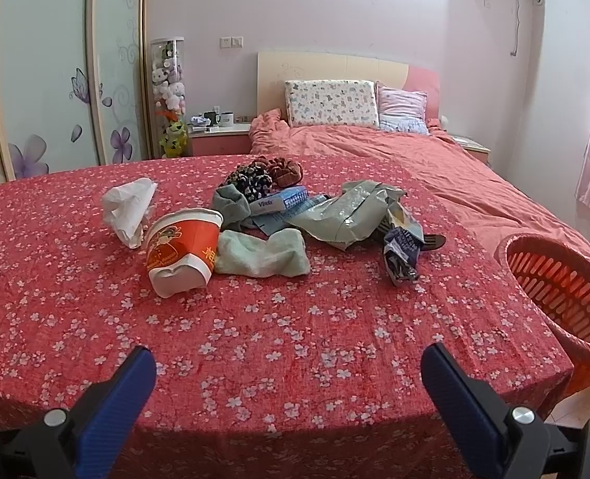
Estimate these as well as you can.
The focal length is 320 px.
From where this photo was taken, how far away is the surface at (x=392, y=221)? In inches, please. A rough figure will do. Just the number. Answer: 13
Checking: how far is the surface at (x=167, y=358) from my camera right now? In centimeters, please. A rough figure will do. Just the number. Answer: 21
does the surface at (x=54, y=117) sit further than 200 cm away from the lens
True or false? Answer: false
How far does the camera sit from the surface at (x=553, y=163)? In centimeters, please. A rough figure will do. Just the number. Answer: 216
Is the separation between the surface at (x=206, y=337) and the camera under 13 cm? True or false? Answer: false
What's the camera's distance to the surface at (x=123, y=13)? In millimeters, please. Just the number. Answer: 1502
